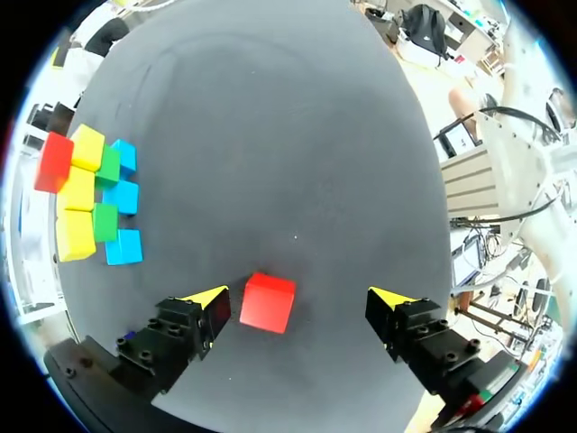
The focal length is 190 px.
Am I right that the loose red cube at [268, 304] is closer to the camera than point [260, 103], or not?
yep
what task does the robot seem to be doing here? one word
stacking
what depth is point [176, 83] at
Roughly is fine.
0.14 m
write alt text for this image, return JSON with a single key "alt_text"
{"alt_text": "Fisheye view of a two-fingered gripper over a dark gray table, with colored blocks grouped at the left and a cluttered room in the background"}
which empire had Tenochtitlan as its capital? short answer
the Aztec Empire
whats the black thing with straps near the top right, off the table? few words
a backpack
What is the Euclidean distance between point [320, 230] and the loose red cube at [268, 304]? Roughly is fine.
0.07 m
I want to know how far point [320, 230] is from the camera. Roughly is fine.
0.14 m
